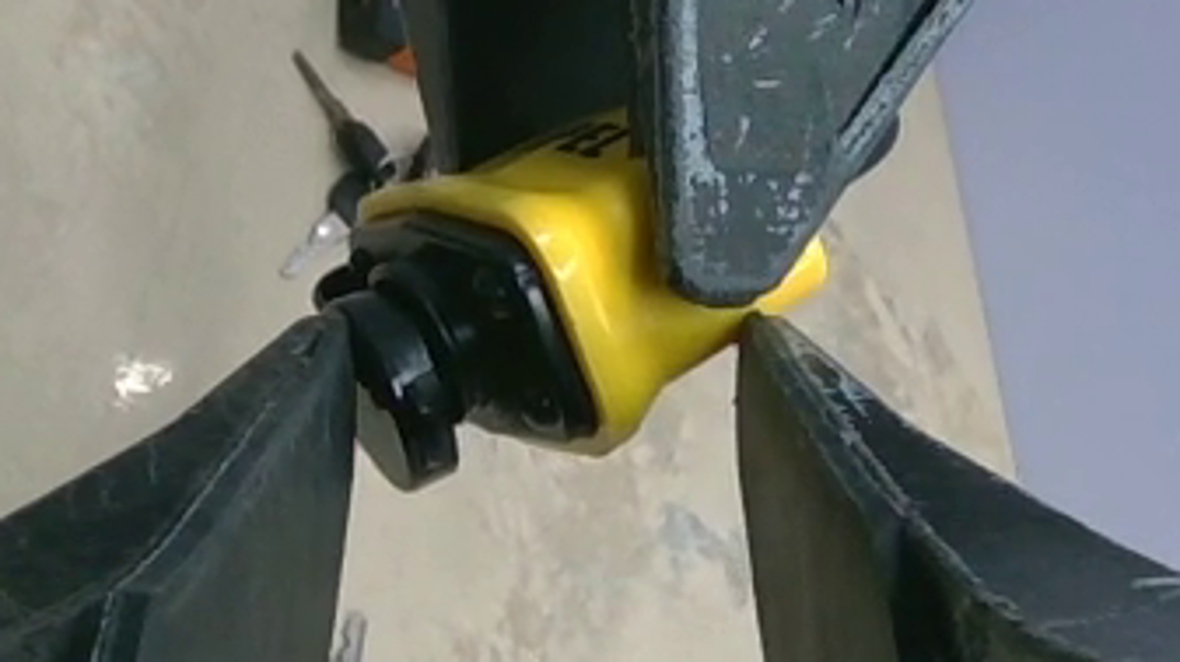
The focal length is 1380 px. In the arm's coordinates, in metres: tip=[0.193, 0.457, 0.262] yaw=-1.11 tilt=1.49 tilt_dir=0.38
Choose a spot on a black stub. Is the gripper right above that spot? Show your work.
Black stub: at (407, 373)
Where the gripper would land: (543, 344)
Offset right in the picture: about -0.016 m
Offset up in the picture: about -0.007 m
Picture right, in the arm's axes = (cos(yaw), sin(yaw)) = (cos(-1.11), sin(-1.11)) = (0.445, -0.896)
Picture up, in the arm's axes = (-sin(yaw), cos(yaw)) = (0.896, 0.445)
Move = offset right * picture right + offset up * picture up = -0.016 * (0.445, -0.896) + (-0.007) * (0.896, 0.445) = (-0.013, 0.011) m
Target = tip + move = (0.193, 0.457) + (-0.013, 0.011) = (0.180, 0.468) m
Length of the move = sqrt((-0.013)^2 + 0.011^2) = 0.017 m
Lined up (within 0.02 m)? 0.017 < 0.02, so yes
